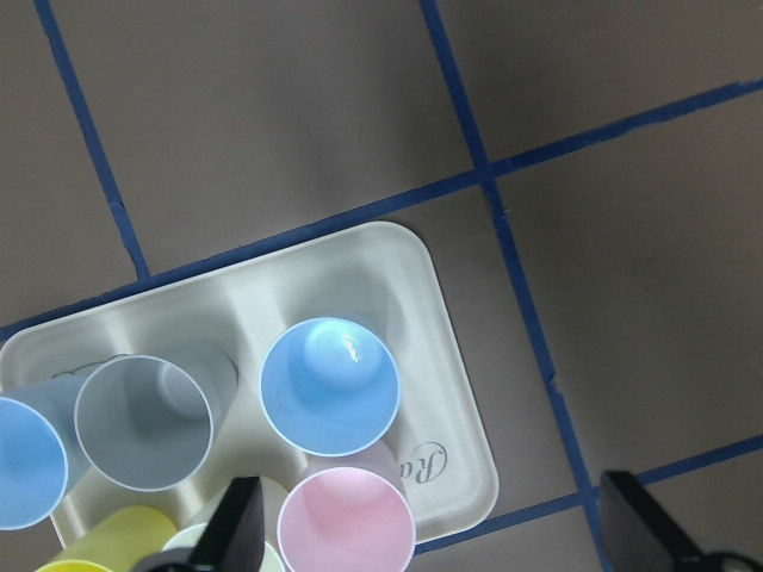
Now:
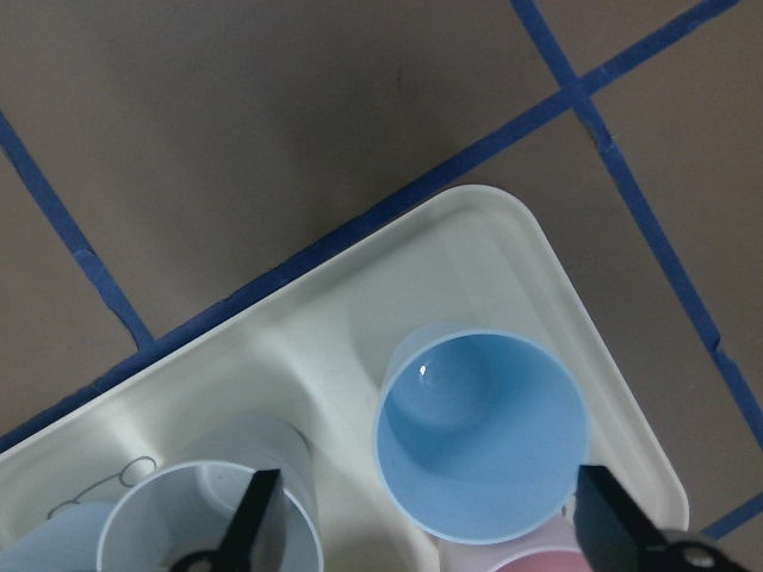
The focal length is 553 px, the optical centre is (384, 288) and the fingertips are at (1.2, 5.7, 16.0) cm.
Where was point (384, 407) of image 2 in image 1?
[276, 354]
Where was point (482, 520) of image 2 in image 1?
[323, 442]
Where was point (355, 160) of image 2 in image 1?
[316, 185]
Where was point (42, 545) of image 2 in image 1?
[44, 389]
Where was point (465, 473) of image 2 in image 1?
[328, 415]
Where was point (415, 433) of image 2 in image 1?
[311, 383]
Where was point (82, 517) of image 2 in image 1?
[73, 383]
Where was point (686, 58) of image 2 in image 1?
[573, 167]
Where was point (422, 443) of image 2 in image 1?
[312, 391]
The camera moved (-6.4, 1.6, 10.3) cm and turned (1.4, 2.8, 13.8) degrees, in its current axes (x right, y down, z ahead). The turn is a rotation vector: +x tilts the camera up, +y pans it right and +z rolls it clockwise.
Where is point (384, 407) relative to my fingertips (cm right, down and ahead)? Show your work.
In image 1: (276, 354)
Lens distortion: small
Corrected for the turn = (276, 354) rotated by (-1.4, -2.8, -13.8) degrees = (268, 396)
Shift in x = 268 - 384 = -116 px
Pixels from centre = 268 - 384 = -116 px
Depth = (focal length * move right - pixels from centre * move ahead) / shift = (553 * (-6.4) - (-116) * 10.3) / (-116) = (-3539.2 - (-1194.8)) / (-116) = -2344.4 / (-116) = 20.2 cm
Right of the camera = (x - centre x) * depth / focal length = (384 - 384) * 20.2 / 553 = 0.0 cm
Down from the camera = (y - centre y) * depth / focal length = (407 - 288) * 20.2 / 553 = 4.3 cm
Offset = (right, down, depth) - fingertips = (0.0, 4.3, 20.2) - (1.2, 5.7, 16.0) = (-1.2, -1.4, 4.2) cm
Would the fingertips close on that exact spot? no
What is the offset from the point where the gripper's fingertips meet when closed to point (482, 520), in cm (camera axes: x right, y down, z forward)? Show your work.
In image 1: (323, 442)
Lens distortion: small
Corrected for the turn = (323, 442) rotated by (-1.4, -2.8, -13.8) degrees = (336, 471)
Shift in x = 336 - 482 = -146 px
Pixels from centre = 336 - 384 = -48 px
Depth = (focal length * move right - pixels from centre * move ahead) / shift = (553 * (-6.4) - (-48) * 10.3) / (-146) = (-3539.2 - (-494.4)) / (-146) = -3044.8 / (-146) = 20.9 cm
Right of the camera = (x - centre x) * depth / focal length = (482 - 384) * 20.9 / 553 = 3.7 cm
Down from the camera = (y - centre y) * depth / focal length = (520 - 288) * 20.9 / 553 = 8.8 cm
Offset = (right, down, depth) - fingertips = (3.7, 8.8, 20.9) - (1.2, 5.7, 16.0) = (2.5, 3.1, 4.9) cm
Would the fingertips close on that exact spot? no
